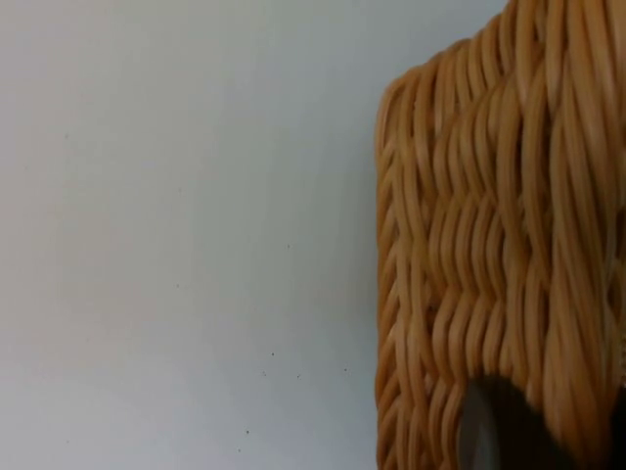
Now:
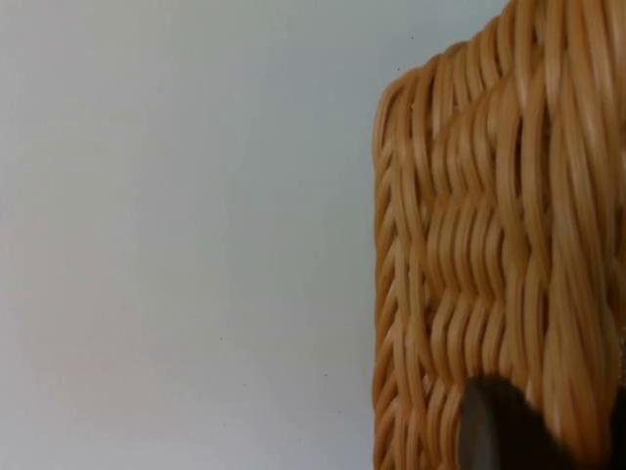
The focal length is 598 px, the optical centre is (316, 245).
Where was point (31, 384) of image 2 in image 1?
out of view
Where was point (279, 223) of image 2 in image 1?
[245, 63]
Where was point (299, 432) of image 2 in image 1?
[252, 298]
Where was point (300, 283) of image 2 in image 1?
[265, 137]
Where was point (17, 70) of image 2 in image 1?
out of view
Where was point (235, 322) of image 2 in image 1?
[190, 171]
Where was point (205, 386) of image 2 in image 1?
[153, 238]
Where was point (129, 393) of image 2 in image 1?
[64, 236]
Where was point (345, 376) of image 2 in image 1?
[304, 245]
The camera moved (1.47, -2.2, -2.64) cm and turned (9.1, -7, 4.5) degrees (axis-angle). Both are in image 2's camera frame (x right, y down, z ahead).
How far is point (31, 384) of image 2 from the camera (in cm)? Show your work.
Same point in image 1: out of view, so can't triangulate
Depth by eye ≈ 21.7 cm
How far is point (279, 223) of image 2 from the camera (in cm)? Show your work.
Same point in image 1: (245, 63)
Lens distortion: small
With the camera's turn undone = (245, 63) rotated by (-9.1, 7, -4.5) degrees = (310, 167)
Disparity in y = 167 - 223 = -56 px
Pixels from centre = 167 - 245 = -78 px
Depth = (focal length * move down - pixels from centre * move ahead) / disparity = (598 * (-2.2) - (-78) * (-2.64)) / (-56) = (-1315.6 - 205.92) / (-56) = -1521.52 / (-56) = 27.2 cm
